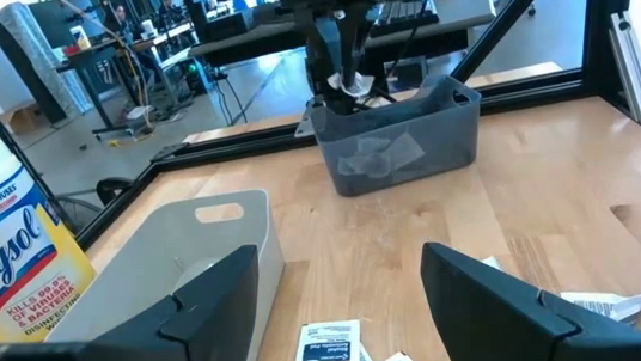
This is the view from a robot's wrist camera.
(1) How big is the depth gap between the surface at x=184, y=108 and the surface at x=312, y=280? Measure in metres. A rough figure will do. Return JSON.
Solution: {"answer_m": 3.85}
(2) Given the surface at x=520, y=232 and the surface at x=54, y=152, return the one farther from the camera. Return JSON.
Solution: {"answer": "surface at x=54, y=152"}
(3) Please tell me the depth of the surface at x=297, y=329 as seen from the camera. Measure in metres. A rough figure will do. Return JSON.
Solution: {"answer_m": 0.33}
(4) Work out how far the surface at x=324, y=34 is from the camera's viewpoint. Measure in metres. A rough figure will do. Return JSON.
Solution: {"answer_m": 0.41}
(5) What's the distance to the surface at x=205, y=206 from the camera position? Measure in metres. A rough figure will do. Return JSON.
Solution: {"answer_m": 0.41}
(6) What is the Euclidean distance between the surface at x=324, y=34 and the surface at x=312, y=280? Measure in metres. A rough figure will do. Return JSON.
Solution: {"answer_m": 0.25}
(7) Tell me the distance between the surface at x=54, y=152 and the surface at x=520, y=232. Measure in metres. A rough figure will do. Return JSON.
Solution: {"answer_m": 4.78}
